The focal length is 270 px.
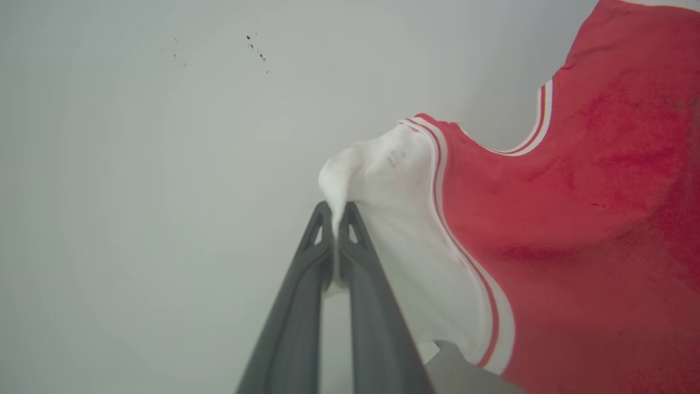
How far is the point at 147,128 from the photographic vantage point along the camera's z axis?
37.0 centimetres
